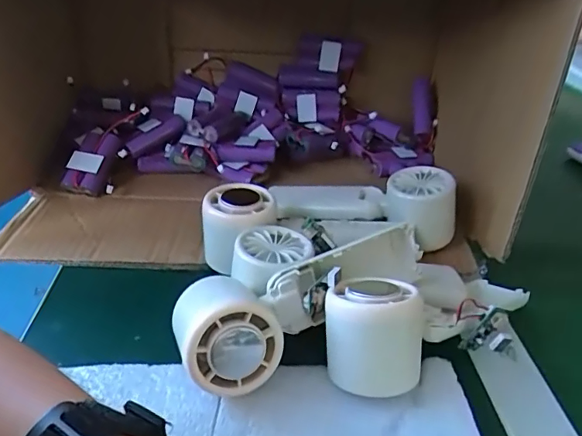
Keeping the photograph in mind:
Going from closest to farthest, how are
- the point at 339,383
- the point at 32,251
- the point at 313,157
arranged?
the point at 339,383 → the point at 32,251 → the point at 313,157

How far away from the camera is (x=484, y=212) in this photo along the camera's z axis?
16.85 inches

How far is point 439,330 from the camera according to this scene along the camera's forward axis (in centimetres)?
31.0

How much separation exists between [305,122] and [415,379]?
343 mm

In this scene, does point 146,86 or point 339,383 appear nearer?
point 339,383

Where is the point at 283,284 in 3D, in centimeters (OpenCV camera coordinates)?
(-0.4, 4.0, 30.3)

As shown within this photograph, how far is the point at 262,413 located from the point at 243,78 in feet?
1.256

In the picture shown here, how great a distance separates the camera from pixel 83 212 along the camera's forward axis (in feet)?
1.496

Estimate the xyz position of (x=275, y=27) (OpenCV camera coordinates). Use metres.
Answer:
(-0.016, -0.194, 0.507)

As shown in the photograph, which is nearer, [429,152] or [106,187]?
[106,187]

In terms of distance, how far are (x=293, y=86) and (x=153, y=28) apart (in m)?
0.160

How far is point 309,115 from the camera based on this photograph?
0.555 metres

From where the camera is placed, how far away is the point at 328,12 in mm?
433

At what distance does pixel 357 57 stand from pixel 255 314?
35.8 centimetres

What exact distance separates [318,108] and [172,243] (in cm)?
23.6

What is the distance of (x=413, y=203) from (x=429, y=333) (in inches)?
4.85

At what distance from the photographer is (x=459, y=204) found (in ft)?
1.490

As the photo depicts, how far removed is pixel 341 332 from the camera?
283 mm

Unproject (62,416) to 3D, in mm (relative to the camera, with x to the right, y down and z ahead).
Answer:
(-88, 76, 192)

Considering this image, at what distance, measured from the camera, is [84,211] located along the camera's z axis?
1.508 feet

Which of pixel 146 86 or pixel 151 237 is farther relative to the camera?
pixel 146 86

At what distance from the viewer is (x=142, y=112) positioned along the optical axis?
500mm

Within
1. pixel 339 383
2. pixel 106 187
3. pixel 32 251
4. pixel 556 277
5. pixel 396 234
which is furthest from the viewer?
pixel 556 277
